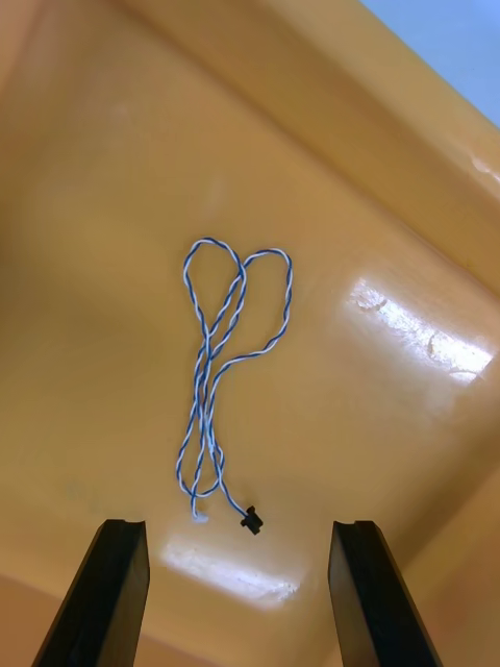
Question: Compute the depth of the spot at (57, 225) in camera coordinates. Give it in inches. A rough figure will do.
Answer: 7

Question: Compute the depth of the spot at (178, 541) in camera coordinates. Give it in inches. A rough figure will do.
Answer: 9

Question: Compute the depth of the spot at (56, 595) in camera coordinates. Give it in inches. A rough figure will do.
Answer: 9

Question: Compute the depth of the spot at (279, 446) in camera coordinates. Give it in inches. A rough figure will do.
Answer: 8

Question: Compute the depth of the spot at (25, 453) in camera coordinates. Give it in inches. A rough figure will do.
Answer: 8

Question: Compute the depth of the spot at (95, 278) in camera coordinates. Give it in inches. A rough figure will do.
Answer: 7

